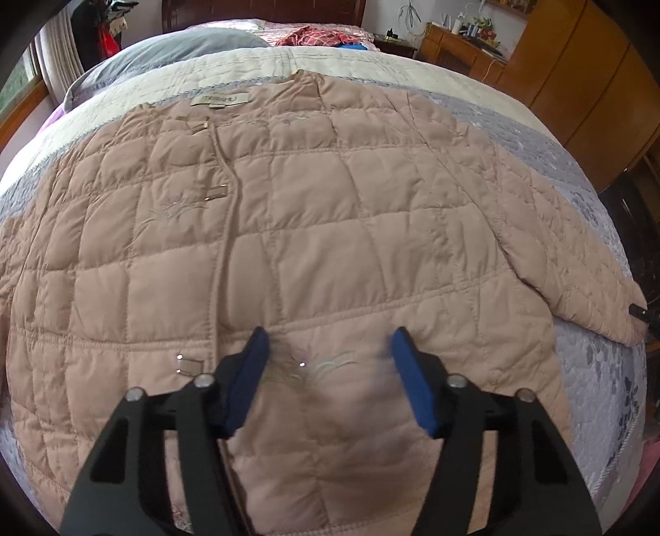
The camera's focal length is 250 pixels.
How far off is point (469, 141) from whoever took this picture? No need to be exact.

21 centimetres

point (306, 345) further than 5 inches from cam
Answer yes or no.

no

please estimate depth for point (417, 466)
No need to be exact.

9 centimetres

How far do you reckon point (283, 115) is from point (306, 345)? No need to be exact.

17 centimetres

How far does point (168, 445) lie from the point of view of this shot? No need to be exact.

8 centimetres

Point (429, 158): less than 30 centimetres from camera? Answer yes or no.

yes

